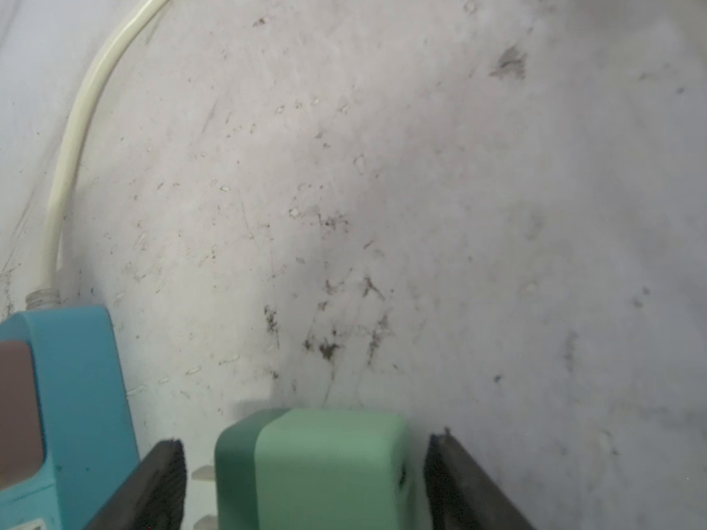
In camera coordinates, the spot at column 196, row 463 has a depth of 13.6 centimetres.
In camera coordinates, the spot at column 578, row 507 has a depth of 9.8 centimetres.
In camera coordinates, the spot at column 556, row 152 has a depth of 10.1 centimetres.
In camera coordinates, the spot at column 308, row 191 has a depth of 12.4 centimetres.
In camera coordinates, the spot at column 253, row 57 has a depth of 13.3 centimetres.
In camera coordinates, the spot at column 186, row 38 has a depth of 14.4 centimetres.
